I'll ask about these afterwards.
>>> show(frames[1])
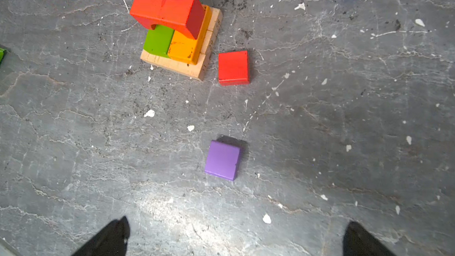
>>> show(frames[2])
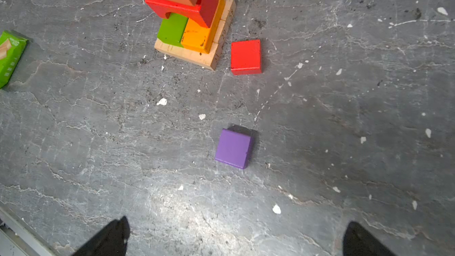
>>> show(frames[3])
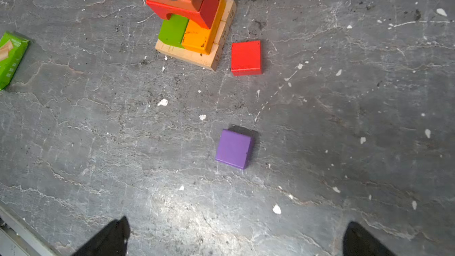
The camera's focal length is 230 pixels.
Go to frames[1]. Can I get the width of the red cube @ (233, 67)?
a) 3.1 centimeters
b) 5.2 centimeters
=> a
